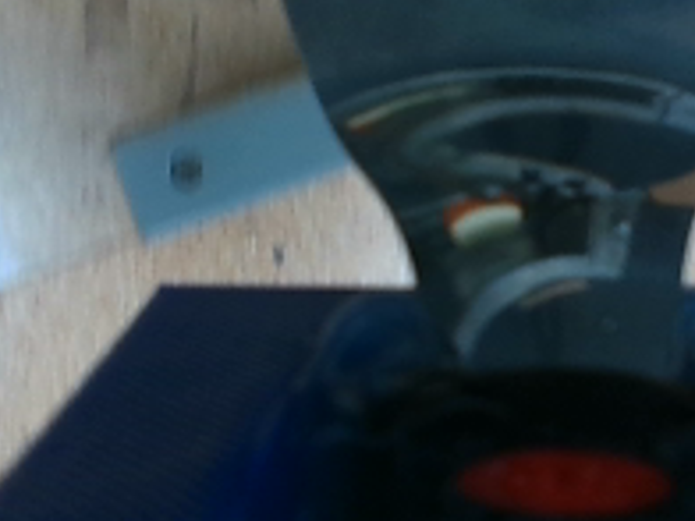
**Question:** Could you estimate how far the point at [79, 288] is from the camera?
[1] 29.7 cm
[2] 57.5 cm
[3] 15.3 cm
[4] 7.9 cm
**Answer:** 1

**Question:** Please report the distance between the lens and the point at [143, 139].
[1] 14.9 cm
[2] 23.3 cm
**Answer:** 2

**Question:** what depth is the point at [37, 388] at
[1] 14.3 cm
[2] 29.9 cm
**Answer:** 2

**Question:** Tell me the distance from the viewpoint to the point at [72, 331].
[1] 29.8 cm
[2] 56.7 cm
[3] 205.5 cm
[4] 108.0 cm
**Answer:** 1

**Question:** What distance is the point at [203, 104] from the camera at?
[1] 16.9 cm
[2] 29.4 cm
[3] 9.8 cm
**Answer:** 2

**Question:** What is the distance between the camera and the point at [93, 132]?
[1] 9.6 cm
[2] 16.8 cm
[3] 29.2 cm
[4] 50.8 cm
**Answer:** 3

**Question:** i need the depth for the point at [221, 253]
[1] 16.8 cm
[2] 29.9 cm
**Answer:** 2

